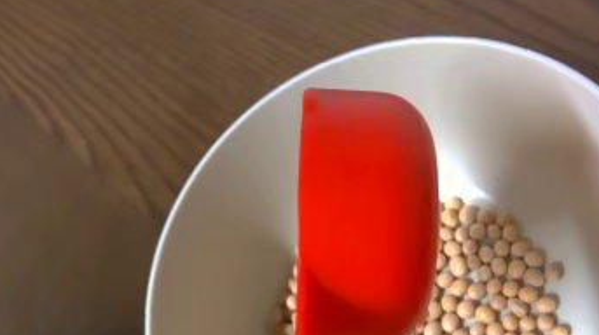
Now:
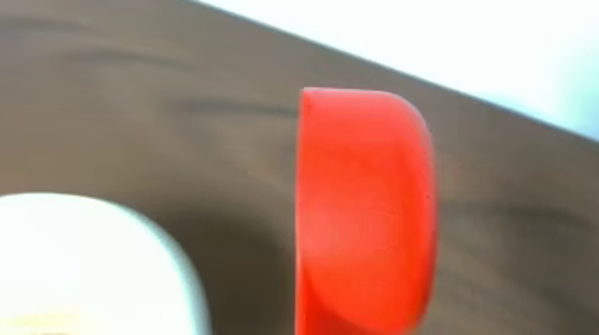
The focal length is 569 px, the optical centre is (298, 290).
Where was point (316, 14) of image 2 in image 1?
out of view
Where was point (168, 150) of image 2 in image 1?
[536, 5]
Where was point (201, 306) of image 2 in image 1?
hidden
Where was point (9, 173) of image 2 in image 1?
[320, 52]
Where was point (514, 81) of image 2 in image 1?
out of view
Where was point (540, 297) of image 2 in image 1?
out of view
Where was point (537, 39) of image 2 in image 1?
out of view
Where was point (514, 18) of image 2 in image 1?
out of view
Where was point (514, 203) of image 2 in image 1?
out of view
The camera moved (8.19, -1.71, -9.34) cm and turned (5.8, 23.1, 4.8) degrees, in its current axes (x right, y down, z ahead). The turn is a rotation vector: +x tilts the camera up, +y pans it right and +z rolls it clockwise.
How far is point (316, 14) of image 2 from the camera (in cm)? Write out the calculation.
In image 1: out of view, so can't triangulate
Depth: about 42.2 cm
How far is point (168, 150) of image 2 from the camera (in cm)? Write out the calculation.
In image 1: (536, 5)
Lens distortion: small
Corrected for the turn = (536, 5) rotated by (-5.8, -23.1, -4.8) degrees = (270, 83)
Parallax in x = 270 - 168 = 102 px
Pixels from centre = 270 - 298 = -28 px
Depth = (focal length * move right - pixels from centre * move ahead) / parallax = (569 * 8.19 - (-28) * (-9.34)) / 102 = (4660.11 - 261.52) / 102 = 4398.59 / 102 = 43.1 cm
